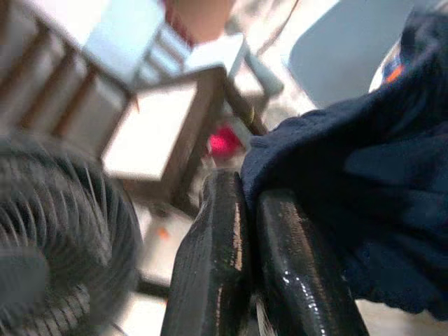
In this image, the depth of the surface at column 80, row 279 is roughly 319 mm.
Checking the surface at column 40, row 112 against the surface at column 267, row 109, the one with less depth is the surface at column 40, row 112.
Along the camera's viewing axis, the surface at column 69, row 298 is 313 mm out.
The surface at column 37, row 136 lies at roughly 800 mm from the camera.
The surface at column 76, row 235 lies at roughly 313 mm from the camera.
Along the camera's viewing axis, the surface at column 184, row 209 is 646 mm out.
